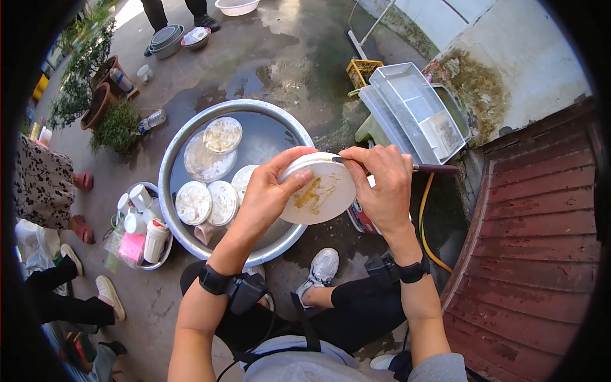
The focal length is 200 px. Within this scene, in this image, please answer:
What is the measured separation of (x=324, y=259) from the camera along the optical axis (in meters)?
0.678

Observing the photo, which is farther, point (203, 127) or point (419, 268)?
point (203, 127)

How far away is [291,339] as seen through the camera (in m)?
0.372

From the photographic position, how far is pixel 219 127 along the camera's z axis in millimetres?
610

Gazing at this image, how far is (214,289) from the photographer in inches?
8.41

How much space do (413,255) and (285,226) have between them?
1.442ft

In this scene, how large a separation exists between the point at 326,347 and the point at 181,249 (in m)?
0.629

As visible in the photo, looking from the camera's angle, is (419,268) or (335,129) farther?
(335,129)

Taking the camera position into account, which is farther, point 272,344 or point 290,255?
point 290,255

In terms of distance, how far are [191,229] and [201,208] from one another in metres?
0.085

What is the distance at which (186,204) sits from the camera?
1.850 feet

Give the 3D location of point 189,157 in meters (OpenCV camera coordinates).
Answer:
(-0.424, -0.139, 0.578)

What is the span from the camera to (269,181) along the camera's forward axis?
24.5cm

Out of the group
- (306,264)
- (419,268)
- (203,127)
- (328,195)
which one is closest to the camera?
(419,268)

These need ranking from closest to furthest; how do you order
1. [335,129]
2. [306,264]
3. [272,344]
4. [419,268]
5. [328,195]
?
[419,268] < [328,195] < [272,344] < [306,264] < [335,129]

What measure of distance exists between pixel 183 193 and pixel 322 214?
0.508 m

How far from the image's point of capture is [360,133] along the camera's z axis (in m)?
0.733

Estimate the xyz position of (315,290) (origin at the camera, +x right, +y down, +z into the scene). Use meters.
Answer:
(0.015, 0.304, 0.585)

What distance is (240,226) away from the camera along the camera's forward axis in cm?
21.9

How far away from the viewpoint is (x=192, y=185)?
1.882 ft

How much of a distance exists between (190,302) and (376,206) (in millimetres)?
290

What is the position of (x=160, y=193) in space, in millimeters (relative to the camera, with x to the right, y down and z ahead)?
(-508, -14, 521)

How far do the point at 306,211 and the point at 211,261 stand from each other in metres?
0.175
